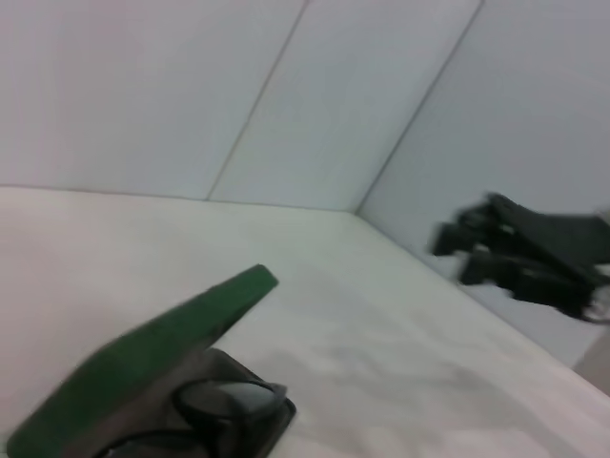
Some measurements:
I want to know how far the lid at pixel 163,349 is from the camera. ~21.2 cm
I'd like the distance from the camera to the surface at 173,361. ~21.5 cm
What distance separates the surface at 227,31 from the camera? ~49.1 cm
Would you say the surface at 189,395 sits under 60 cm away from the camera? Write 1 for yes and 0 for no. 1
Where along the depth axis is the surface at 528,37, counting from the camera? ~81.1 cm
